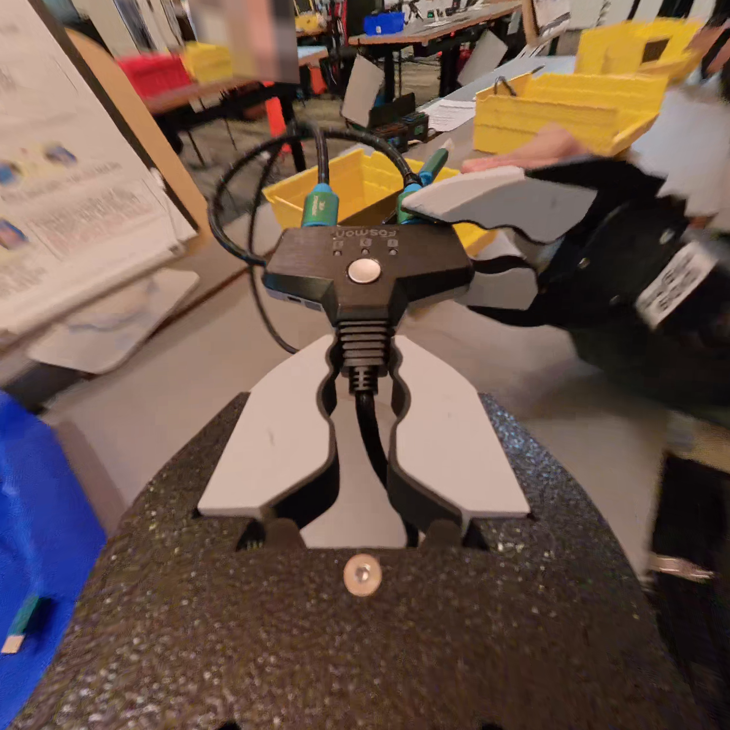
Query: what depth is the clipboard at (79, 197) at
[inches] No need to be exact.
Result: 13 inches
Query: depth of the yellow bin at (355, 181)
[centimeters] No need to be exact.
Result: 57 centimeters
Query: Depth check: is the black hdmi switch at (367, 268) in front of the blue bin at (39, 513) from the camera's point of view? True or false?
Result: true
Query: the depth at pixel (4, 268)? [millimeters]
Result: 314 millimeters
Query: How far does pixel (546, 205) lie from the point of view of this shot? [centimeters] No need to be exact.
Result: 15 centimeters
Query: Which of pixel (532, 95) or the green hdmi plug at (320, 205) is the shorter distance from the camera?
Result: the green hdmi plug at (320, 205)
